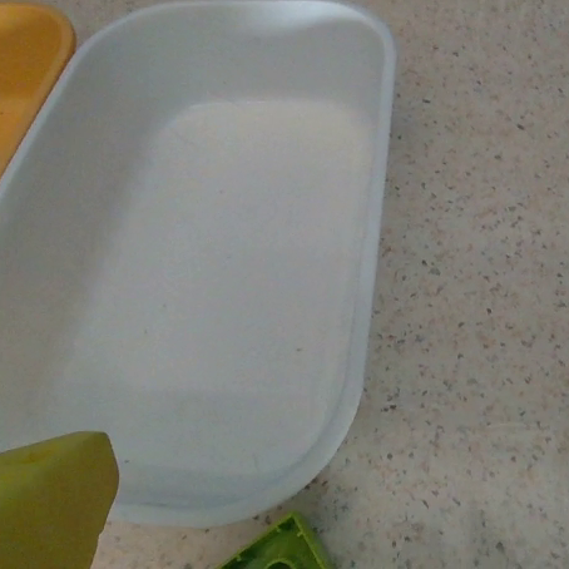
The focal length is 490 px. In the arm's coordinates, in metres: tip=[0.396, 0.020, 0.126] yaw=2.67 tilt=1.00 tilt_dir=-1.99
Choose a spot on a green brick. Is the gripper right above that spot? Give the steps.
Green brick: pixel (275, 547)
Spot straight below the gripper: (380, 510)
Error right in the picture ≈ -0.039 m
Error up in the picture ≈ -0.012 m
Picture right, in the arm's axes = (cos(yaw), sin(yaw)) = (cos(2.67), sin(2.67)) = (-0.891, 0.454)
Picture up, in the arm's axes = (-sin(yaw), cos(yaw)) = (-0.454, -0.891)
Move = error right * picture right + error up * picture up = -0.039 * (-0.891, 0.454) + (-0.012) * (-0.454, -0.891) = (0.040, -0.007) m
Target = tip + move = (0.396, 0.020) + (0.040, -0.007) = (0.436, 0.013) m
Length of the move = sqrt(0.040^2 + (-0.007)^2) = 0.041 m
Lined up (within 0.02 m)? 0.041 >= 0.02, so no
